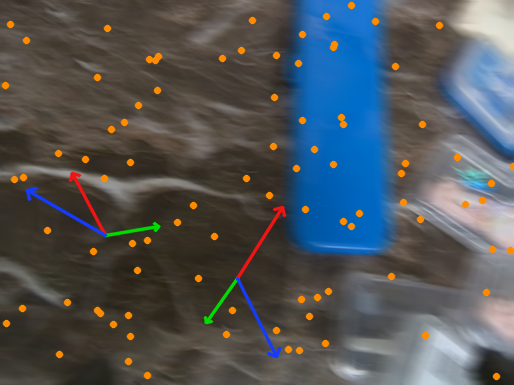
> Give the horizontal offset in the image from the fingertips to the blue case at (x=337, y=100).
right by 0.9 inches
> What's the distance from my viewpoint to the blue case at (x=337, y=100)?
7.3 inches
